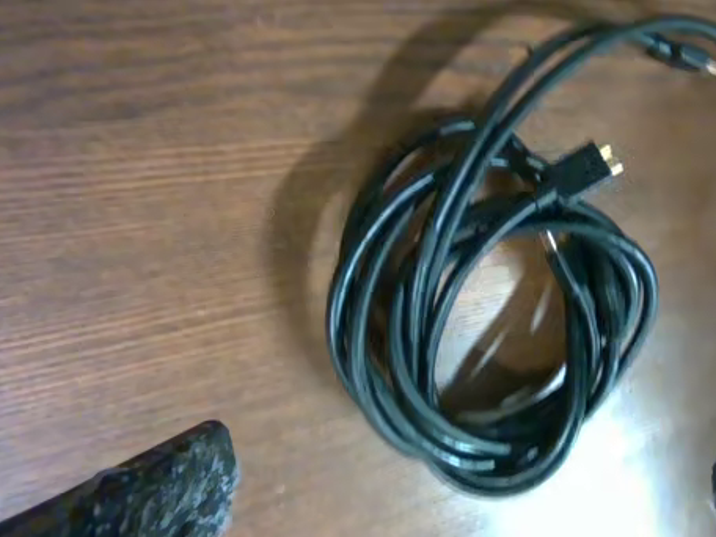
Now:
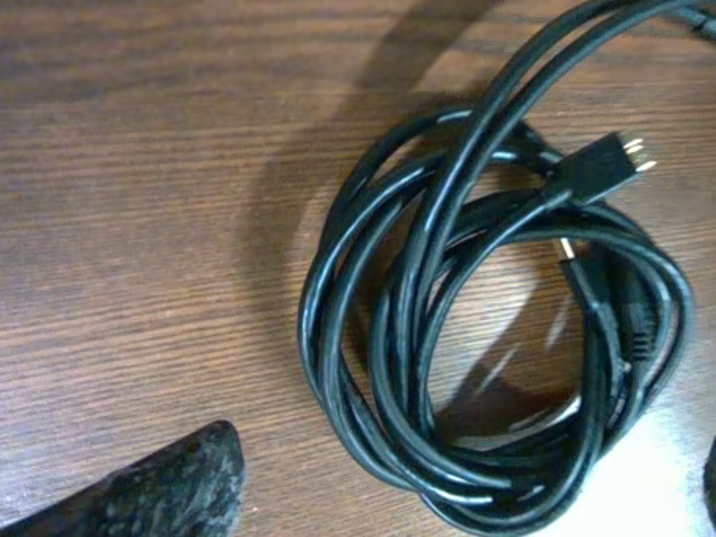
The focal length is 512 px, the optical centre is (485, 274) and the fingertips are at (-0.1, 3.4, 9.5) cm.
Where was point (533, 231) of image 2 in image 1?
[525, 226]
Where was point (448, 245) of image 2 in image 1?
[453, 242]
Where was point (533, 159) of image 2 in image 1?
[520, 164]
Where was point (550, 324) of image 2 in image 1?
[534, 309]
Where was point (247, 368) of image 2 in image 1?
[273, 359]
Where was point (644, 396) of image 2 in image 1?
[619, 366]
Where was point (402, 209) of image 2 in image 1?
[415, 211]
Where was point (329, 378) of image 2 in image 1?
[357, 363]
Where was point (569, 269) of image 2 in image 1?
[555, 259]
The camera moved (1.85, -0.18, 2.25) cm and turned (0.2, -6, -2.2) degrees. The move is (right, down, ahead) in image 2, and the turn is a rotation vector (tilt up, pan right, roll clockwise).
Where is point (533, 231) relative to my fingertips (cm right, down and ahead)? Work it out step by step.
In image 1: (525, 226)
Lens distortion: small
Corrected for the turn = (525, 226) rotated by (-0.2, 6, 2.2) degrees = (581, 230)
Shift in x = 581 - 533 = 48 px
Pixels from centre = 581 - 485 = 96 px
Depth = (focal length * move right - pixels from centre * move ahead) / shift = (512 * 1.85 - 96 * 2.25) / 48 = (947.2 - 216) / 48 = 731.2 / 48 = 15.2 cm
Right of the camera = (x - centre x) * depth / focal length = (533 - 485) * 15.2 / 512 = 1.4 cm
Down from the camera = (y - centre y) * depth / focal length = (231 - 274) * 15.2 / 512 = -1.3 cm
Offset = (right, down, depth) - fingertips = (1.4, -1.3, 15.2) - (-0.1, 3.4, 9.5) = (1.5, -4.7, 5.7) cm
Would the fingertips close on that exact spot? no
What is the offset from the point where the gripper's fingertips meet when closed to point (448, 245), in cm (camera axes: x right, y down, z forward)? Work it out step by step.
In image 1: (453, 242)
Lens distortion: small
Corrected for the turn = (453, 242) rotated by (-0.2, 6, 2.2) degrees = (508, 244)
Shift in x = 508 - 448 = 60 px
Pixels from centre = 508 - 485 = 23 px
Depth = (focal length * move right - pixels from centre * move ahead) / shift = (512 * 1.85 - 23 * 2.25) / 60 = (947.2 - 51.75) / 60 = 895.45 / 60 = 14.9 cm
Right of the camera = (x - centre x) * depth / focal length = (448 - 485) * 14.9 / 512 = -1.1 cm
Down from the camera = (y - centre y) * depth / focal length = (245 - 274) * 14.9 / 512 = -0.8 cm
Offset = (right, down, depth) - fingertips = (-1.1, -0.8, 14.9) - (-0.1, 3.4, 9.5) = (-1.0, -4.2, 5.4) cm
Would the fingertips close on that exact spot? no
